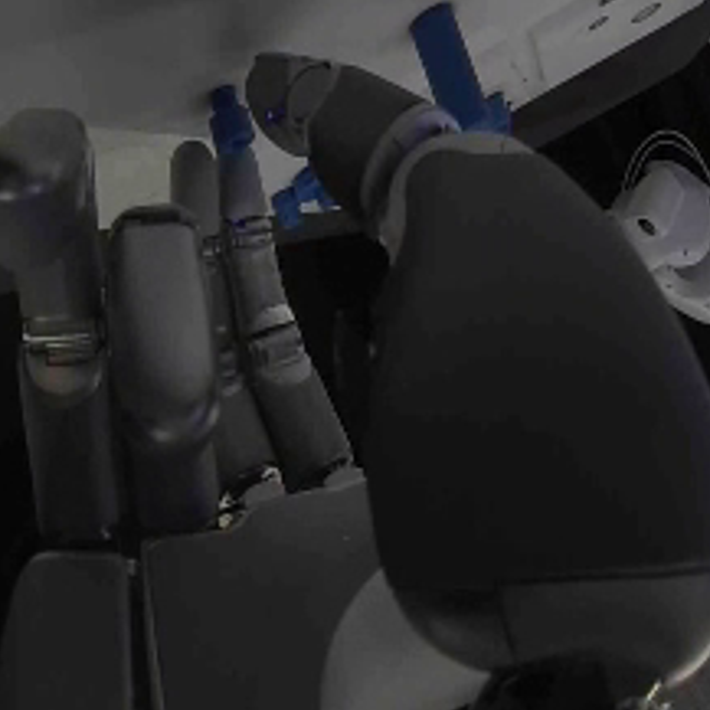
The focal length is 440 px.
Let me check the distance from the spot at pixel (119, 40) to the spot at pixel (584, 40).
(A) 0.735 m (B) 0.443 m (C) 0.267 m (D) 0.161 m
(C) 0.267 m
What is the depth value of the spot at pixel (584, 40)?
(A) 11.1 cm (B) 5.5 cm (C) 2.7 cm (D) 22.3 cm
(D) 22.3 cm
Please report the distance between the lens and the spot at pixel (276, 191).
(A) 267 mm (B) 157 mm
(A) 267 mm
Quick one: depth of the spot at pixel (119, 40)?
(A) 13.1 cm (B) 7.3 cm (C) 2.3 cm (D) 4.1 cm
(B) 7.3 cm
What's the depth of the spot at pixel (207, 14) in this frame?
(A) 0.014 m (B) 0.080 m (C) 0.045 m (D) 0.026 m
(B) 0.080 m
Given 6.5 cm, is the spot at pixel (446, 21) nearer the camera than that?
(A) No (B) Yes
(A) No
